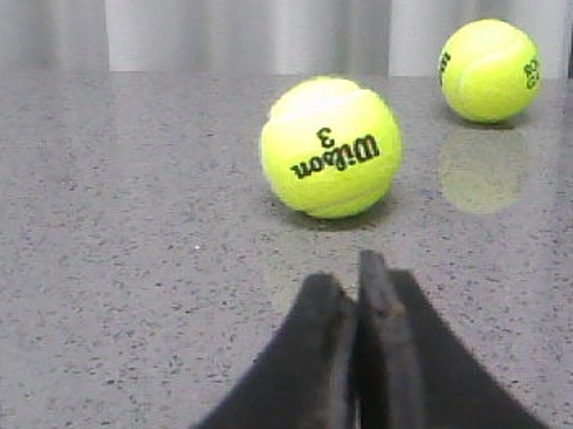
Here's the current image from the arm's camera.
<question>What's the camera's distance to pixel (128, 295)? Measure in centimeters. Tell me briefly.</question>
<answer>33.7 centimeters or so.</answer>
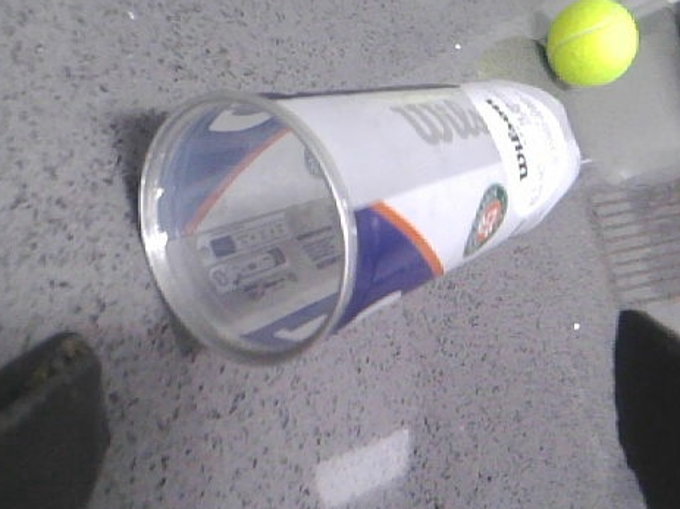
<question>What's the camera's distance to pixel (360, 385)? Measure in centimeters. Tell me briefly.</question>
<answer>27.8 centimeters or so.</answer>
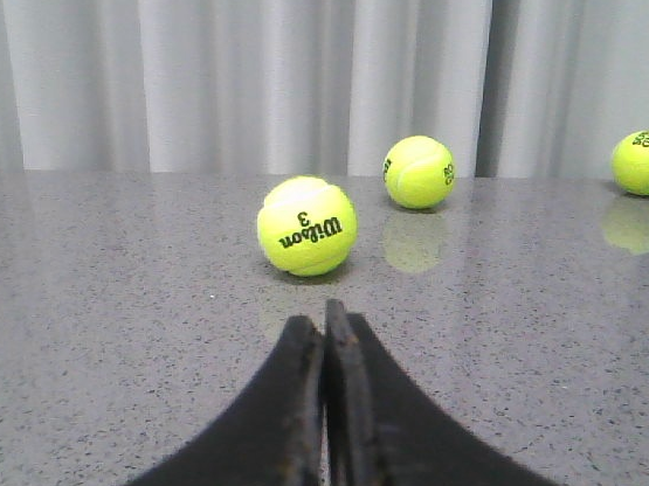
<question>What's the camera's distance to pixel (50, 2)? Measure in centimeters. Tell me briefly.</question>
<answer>60.4 centimeters or so.</answer>
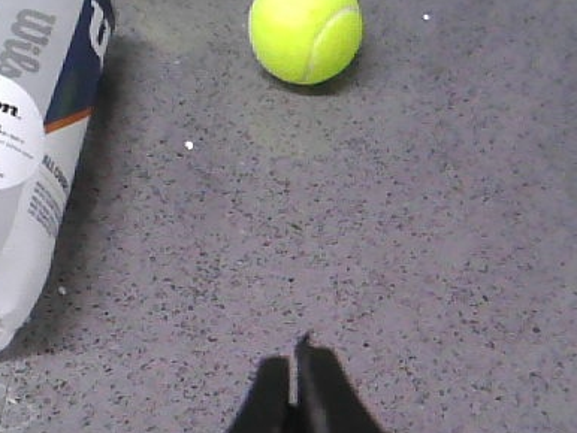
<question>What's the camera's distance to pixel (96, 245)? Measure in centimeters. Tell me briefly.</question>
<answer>36.0 centimeters or so.</answer>
